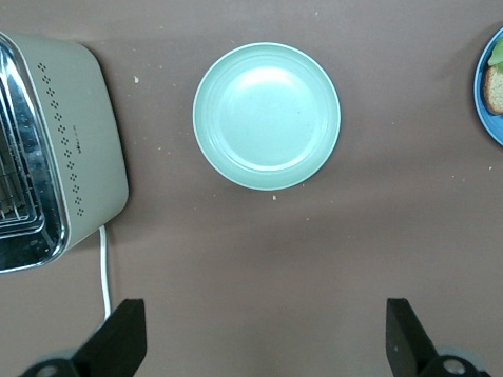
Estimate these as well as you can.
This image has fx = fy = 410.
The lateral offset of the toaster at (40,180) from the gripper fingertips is 24 centimetres to the left.
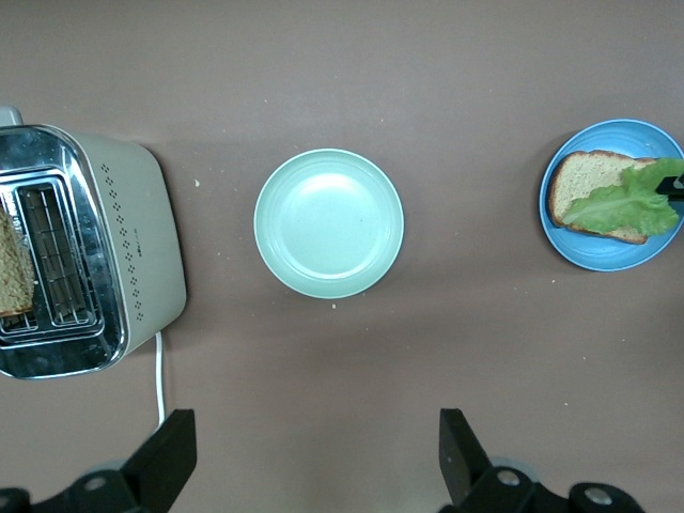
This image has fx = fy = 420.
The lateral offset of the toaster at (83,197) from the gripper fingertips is 24 centimetres to the left.
